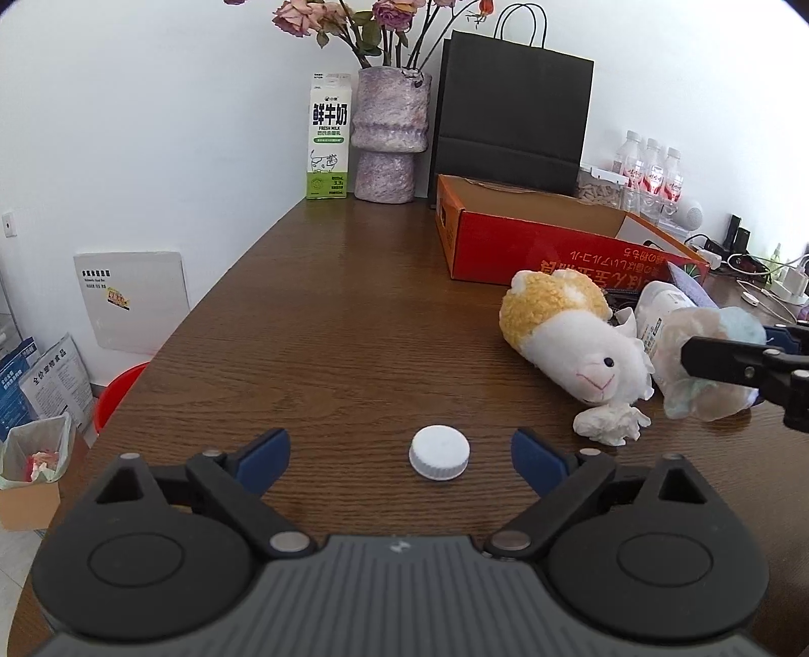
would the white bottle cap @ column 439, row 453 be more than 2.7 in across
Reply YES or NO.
NO
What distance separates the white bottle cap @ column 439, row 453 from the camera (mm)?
177 mm
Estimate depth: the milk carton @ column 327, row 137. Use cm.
57.0 cm
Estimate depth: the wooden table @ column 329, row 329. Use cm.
27.9 cm
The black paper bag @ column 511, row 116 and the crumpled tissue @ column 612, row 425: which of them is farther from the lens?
The black paper bag
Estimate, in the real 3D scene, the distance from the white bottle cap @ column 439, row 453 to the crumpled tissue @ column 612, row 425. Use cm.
9.9 cm
